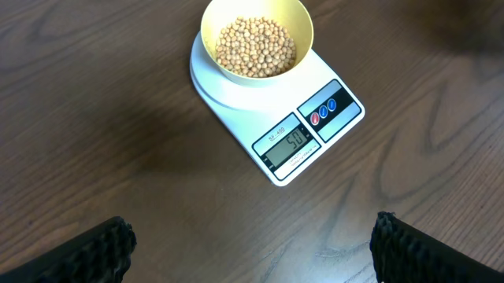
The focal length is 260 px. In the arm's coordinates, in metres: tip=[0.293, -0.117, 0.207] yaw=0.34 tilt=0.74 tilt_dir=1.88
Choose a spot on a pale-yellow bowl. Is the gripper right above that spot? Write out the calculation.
Pale-yellow bowl: at (300, 26)
Where the gripper would land: (247, 221)
Gap right in the picture ≈ 0.057 m
Gap up in the picture ≈ 0.213 m
Picture right, in the arm's axes = (cos(yaw), sin(yaw)) = (cos(0.34), sin(0.34)) = (0.943, 0.333)
Picture up, in the arm's axes = (-sin(yaw), cos(yaw)) = (-0.333, 0.943)
Move = gap right · picture right + gap up · picture up = 0.057 · (0.943, 0.333) + 0.213 · (-0.333, 0.943) = (-0.017, 0.220) m
Target = tip + move = (0.293, -0.117) + (-0.017, 0.220) = (0.276, 0.103) m
Distance to move = √((-0.017)² + 0.220²) = 0.221 m
Lined up (within 0.02 m)? 0.221 ≥ 0.02, so no
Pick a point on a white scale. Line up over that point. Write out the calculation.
White scale: at (287, 118)
Where the gripper would land: (247, 221)
Gap right in the picture ≈ 0.047 m
Gap up in the picture ≈ 0.120 m
Picture right, in the arm's axes = (cos(yaw), sin(yaw)) = (cos(0.34), sin(0.34)) = (0.943, 0.333)
Picture up, in the arm's axes = (-sin(yaw), cos(yaw)) = (-0.333, 0.943)
Move = gap right · picture right + gap up · picture up = 0.047 · (0.943, 0.333) + 0.120 · (-0.333, 0.943) = (0.004, 0.129) m
Target = tip + move = (0.293, -0.117) + (0.004, 0.129) = (0.297, 0.012) m
Distance to move = √(0.004² + 0.129²) = 0.129 m
Already lined up (within 0.02 m)? 0.129 ≥ 0.02, so no
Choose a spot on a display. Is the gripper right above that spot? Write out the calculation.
Display: at (291, 144)
Where the gripper would land: (247, 221)
Gap right in the picture ≈ 0.052 m
Gap up in the picture ≈ 0.089 m
Picture right, in the arm's axes = (cos(yaw), sin(yaw)) = (cos(0.34), sin(0.34)) = (0.943, 0.333)
Picture up, in the arm's axes = (-sin(yaw), cos(yaw)) = (-0.333, 0.943)
Move = gap right · picture right + gap up · picture up = 0.052 · (0.943, 0.333) + 0.089 · (-0.333, 0.943) = (0.019, 0.101) m
Target = tip + move = (0.293, -0.117) + (0.019, 0.101) = (0.312, -0.016) m
Distance to move = √(0.019² + 0.101²) = 0.103 m
Lined up (within 0.02 m)? 0.103 ≥ 0.02, so no
